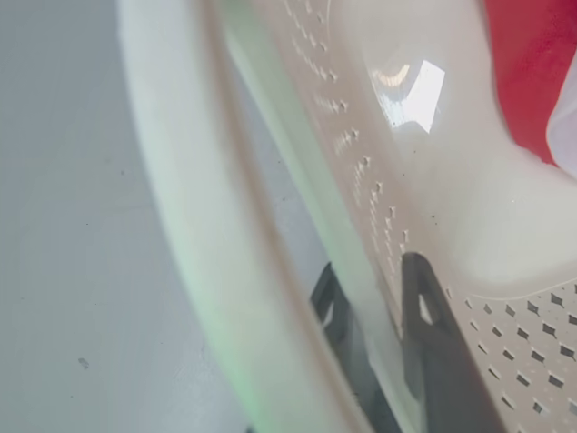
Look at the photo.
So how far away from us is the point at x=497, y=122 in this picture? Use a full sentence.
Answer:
Seen from the camera, the point at x=497, y=122 lies at a depth of 237 millimeters.
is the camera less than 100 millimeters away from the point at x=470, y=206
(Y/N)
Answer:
N.
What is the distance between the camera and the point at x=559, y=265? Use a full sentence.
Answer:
The point at x=559, y=265 is at a depth of 228 millimeters.
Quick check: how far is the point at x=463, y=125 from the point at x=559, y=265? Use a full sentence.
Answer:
Measured point to point, the point at x=463, y=125 and the point at x=559, y=265 are 98 millimeters apart.
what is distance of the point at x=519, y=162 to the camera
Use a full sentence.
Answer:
The range from the camera to the point at x=519, y=162 is 238 millimeters.
